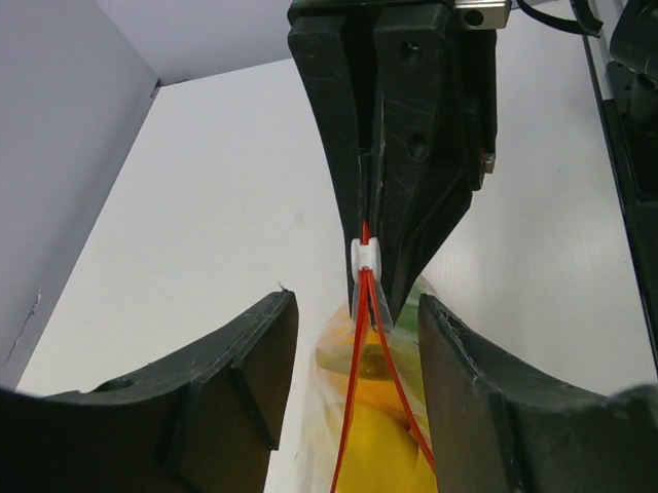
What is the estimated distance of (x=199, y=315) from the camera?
532 millimetres

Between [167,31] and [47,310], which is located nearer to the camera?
[47,310]

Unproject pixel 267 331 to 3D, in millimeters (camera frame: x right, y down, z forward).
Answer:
(-15, 21, 112)

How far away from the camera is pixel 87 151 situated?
750mm

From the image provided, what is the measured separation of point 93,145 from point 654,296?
0.800m

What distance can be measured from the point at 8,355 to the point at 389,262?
64.4 cm

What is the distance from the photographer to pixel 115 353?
0.549 metres

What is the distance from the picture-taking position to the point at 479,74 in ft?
0.561

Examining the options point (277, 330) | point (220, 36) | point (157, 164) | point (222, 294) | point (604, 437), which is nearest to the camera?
point (604, 437)

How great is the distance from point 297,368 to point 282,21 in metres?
0.565

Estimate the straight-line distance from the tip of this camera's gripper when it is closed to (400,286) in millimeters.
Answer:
40

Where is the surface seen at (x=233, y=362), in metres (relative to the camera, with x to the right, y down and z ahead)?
(-0.018, 0.023, 0.089)

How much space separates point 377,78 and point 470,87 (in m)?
0.044

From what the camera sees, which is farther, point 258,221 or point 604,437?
point 258,221

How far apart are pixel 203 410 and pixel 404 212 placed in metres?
0.116

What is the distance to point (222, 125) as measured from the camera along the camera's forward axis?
28.20 inches

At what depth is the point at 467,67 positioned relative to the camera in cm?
16.9

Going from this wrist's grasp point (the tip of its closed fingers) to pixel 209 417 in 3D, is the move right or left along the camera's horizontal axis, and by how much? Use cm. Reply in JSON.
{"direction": "left", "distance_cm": 2.8}

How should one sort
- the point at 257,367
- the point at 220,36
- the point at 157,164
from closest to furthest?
1. the point at 257,367
2. the point at 157,164
3. the point at 220,36

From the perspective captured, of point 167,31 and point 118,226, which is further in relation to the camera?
point 167,31

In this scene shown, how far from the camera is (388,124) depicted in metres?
0.159

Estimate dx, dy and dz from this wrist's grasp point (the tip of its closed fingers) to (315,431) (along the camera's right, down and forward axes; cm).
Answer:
(-2.1, 15.2, 25.9)

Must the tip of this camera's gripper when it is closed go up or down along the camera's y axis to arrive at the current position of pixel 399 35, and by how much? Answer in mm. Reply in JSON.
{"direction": "up", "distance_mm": 84}

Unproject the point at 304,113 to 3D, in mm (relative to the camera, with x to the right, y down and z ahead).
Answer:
(-34, -194, 659)

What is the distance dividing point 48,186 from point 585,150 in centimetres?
72.4

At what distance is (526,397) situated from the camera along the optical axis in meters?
0.062

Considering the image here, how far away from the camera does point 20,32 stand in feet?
2.182
